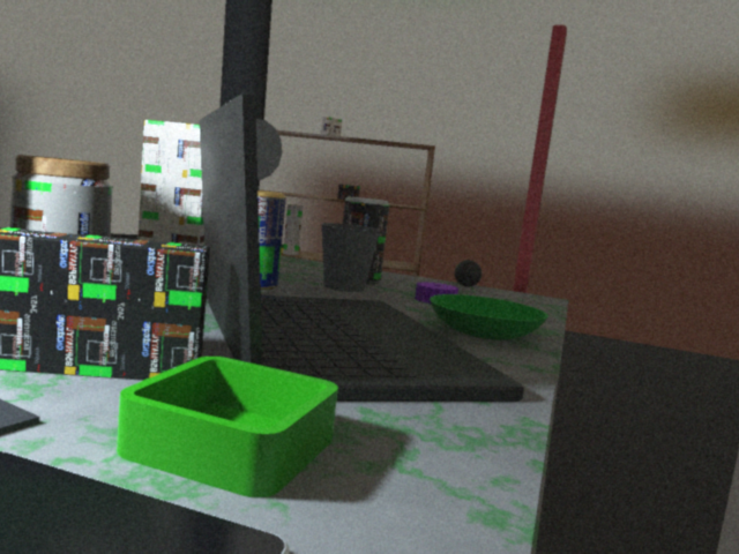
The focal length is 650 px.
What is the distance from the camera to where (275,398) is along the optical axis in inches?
15.15

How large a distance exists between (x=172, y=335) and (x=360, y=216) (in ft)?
1.720

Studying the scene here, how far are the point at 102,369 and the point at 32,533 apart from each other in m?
0.204

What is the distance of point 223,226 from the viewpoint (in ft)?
1.673

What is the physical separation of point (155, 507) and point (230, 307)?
9.71 inches

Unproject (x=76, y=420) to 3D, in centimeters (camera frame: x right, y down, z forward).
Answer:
(-16.5, 8.1, 35.4)

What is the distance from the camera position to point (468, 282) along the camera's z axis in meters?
1.013

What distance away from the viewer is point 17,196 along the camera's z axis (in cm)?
52.9

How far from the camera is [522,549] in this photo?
11.22 inches

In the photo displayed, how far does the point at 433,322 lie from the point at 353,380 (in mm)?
295

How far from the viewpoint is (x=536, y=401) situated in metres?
0.495

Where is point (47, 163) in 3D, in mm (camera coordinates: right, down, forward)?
(-268, -95, 523)

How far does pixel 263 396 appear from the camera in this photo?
387 millimetres

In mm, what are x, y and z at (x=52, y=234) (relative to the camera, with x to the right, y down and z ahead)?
(-217, -29, 429)

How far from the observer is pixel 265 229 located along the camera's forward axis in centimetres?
78.7

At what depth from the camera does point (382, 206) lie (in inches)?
36.58
